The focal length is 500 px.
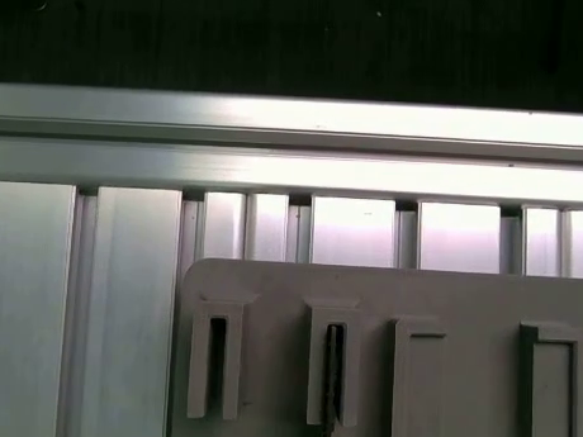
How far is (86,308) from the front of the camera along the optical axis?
180mm

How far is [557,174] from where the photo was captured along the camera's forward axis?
0.191 meters

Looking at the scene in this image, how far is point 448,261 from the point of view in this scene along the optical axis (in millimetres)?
184

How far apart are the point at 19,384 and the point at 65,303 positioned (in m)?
0.033

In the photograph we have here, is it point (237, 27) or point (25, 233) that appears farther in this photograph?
point (237, 27)

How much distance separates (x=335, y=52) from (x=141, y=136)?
0.911 meters

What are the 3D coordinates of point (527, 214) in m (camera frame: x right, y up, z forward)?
(0.089, 0.001, 0.189)

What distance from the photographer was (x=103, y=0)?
104.0 centimetres

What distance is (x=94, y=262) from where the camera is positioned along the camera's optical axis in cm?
18.2

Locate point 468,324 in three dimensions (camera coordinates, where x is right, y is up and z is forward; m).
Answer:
(0.062, -0.038, 0.175)

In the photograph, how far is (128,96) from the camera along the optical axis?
18.9cm

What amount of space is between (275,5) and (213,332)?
100.6cm

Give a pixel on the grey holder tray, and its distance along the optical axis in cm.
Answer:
(459, 300), 17.6 cm

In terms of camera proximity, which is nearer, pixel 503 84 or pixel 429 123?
pixel 429 123

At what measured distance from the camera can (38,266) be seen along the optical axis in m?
0.181

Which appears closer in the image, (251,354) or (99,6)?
(251,354)

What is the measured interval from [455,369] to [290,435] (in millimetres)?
62

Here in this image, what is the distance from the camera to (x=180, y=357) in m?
0.176
